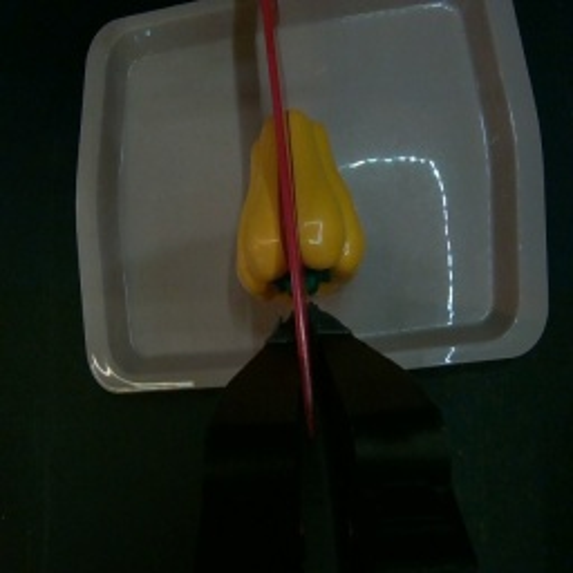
Question: If I'm looking through this camera, how far away is the spot at (184, 130), in cm?
Answer: around 19.8 centimeters

Question: If I'm looking through this camera, how far away is the spot at (182, 509), in cm?
Answer: around 17.3 centimeters

Question: If I'm looking through this camera, how far away is the spot at (442, 81), in cm?
Answer: around 18.5 centimeters

